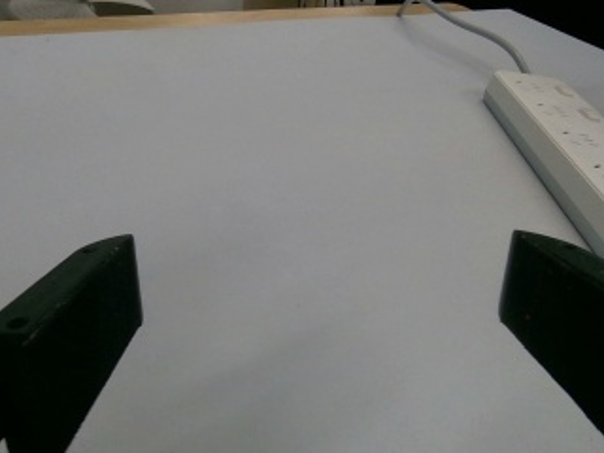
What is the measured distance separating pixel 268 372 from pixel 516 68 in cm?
46.0

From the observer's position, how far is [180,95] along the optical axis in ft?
1.01

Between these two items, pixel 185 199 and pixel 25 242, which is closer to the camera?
pixel 25 242

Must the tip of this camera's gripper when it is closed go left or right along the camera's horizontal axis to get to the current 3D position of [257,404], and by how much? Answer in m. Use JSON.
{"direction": "left", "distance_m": 0.020}

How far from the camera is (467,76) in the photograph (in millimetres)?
431

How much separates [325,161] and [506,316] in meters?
0.19

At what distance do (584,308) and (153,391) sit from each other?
0.14 metres

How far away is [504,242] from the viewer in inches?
9.76

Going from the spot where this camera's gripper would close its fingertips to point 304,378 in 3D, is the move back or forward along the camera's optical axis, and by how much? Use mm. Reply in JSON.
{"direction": "forward", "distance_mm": 50}

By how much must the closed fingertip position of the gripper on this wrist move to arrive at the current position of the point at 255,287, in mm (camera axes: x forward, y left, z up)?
(78, 25, -21)

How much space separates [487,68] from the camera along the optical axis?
17.96 inches

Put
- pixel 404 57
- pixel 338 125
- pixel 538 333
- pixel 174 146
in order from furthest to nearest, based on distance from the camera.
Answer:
pixel 404 57, pixel 338 125, pixel 174 146, pixel 538 333

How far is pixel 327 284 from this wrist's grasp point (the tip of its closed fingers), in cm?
9.0

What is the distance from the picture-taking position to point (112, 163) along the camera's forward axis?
23.8 centimetres

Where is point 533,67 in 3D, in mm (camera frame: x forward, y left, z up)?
(487, -266, 184)

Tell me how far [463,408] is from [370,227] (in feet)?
0.34

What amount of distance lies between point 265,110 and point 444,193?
144mm

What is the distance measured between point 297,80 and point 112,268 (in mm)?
313

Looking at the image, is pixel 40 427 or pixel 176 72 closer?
pixel 40 427

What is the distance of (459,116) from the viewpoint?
1.182 ft

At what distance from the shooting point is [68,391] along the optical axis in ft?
0.22

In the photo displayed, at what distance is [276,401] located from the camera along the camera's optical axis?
15.5cm

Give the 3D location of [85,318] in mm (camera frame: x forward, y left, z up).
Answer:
(71, 39, -16)

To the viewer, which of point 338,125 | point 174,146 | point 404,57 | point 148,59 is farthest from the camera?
point 404,57

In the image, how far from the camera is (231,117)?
29.6cm

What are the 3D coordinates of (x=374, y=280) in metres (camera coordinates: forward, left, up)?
(0.208, -0.036, -0.027)

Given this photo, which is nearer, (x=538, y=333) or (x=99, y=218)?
(x=538, y=333)
